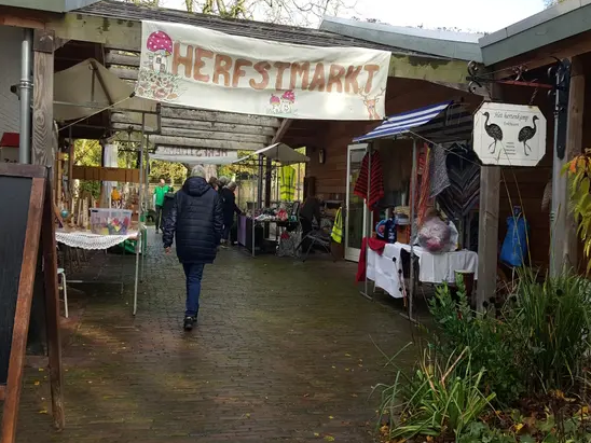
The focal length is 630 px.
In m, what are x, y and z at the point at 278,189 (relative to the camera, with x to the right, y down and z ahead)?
(-0.48, -0.95, 18.37)

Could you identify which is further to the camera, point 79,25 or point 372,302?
point 372,302

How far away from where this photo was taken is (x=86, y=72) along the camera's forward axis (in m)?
8.43

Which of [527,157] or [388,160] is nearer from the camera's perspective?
[527,157]

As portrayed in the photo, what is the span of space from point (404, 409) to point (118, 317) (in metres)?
4.06

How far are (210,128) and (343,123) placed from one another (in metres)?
2.97

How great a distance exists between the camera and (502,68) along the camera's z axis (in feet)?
22.2

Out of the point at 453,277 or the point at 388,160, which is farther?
the point at 388,160

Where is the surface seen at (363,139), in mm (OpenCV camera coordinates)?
(879, -1050, 7966)

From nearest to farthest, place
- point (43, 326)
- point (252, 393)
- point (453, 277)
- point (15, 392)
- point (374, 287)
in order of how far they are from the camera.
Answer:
point (15, 392) < point (43, 326) < point (252, 393) < point (453, 277) < point (374, 287)

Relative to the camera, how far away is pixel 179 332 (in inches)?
252

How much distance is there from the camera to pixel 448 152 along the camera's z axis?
7.32 metres

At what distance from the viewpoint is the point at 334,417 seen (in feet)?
13.7

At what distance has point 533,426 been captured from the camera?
351cm

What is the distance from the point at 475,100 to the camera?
8.57 meters

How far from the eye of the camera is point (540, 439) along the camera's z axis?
3379 millimetres

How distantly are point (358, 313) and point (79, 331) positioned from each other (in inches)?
125

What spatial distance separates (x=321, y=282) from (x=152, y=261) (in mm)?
4081

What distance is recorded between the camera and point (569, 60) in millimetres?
5744

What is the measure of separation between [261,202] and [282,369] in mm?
12910

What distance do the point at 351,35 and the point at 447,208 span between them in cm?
297

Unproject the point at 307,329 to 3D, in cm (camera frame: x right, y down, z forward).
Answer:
(13, 115, 667)

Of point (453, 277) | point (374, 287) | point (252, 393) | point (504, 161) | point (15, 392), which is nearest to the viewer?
point (15, 392)
